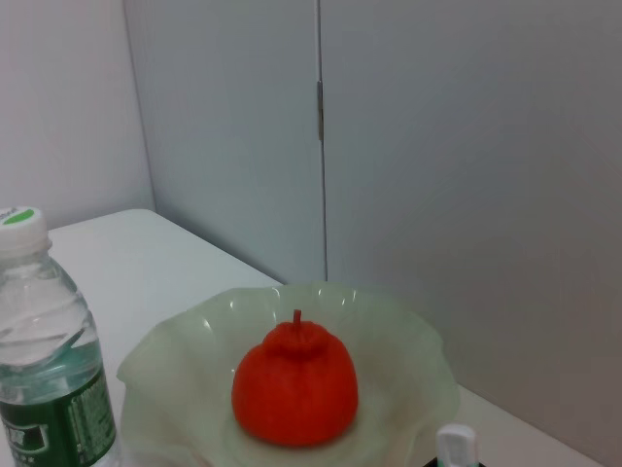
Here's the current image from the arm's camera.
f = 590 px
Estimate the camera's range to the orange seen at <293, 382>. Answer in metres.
0.379 metres
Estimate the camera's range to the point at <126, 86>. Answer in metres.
0.788 metres
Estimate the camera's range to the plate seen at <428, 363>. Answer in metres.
0.401 metres
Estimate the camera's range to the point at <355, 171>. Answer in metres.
0.471 metres
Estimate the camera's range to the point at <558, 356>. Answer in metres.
0.368 metres
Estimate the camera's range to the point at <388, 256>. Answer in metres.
0.467 metres
